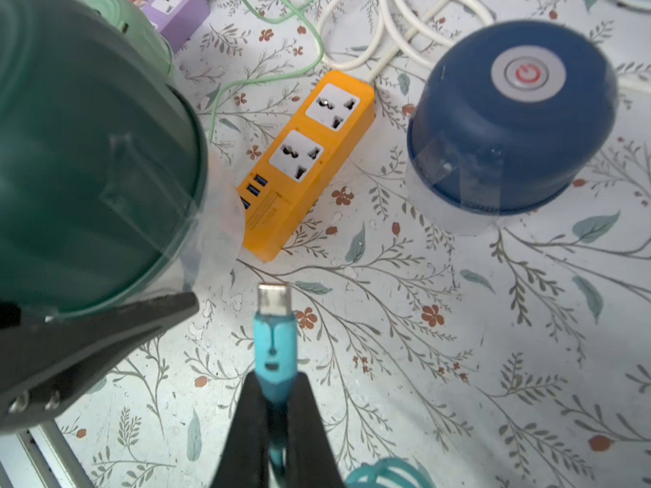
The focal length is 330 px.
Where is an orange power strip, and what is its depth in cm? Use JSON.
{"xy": [295, 170], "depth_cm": 26.0}
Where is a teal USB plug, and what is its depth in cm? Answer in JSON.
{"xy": [276, 323], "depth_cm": 7.8}
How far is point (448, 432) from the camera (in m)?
0.205
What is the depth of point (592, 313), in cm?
20.9
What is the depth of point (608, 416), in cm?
19.1
